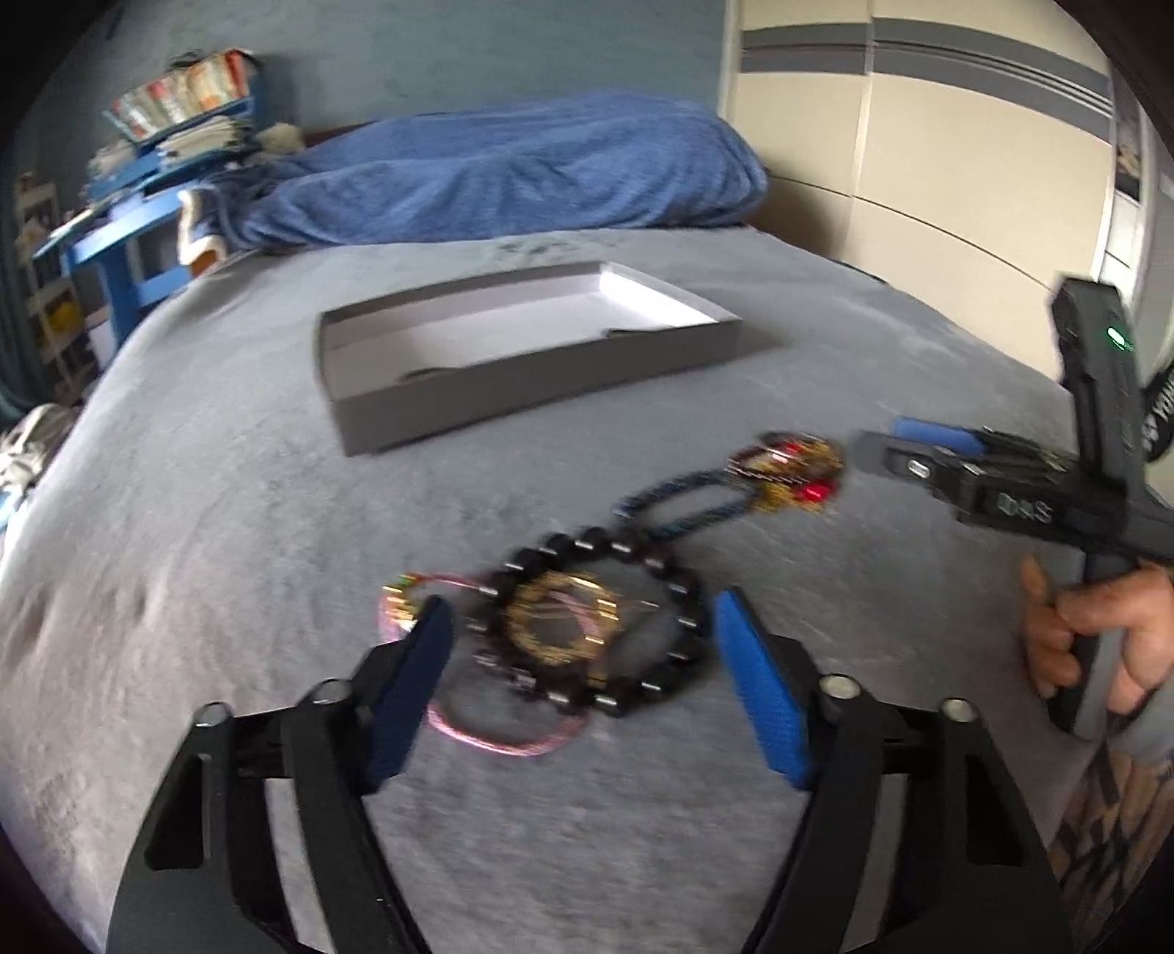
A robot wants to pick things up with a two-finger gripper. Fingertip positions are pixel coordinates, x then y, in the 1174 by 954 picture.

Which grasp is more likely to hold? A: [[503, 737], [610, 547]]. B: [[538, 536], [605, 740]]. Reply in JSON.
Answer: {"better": "B", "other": "finger_hits_object"}

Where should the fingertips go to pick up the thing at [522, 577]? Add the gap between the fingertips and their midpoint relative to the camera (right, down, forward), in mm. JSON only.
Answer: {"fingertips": [[571, 527], [641, 729]], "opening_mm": 90, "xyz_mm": [5, 46, 156]}

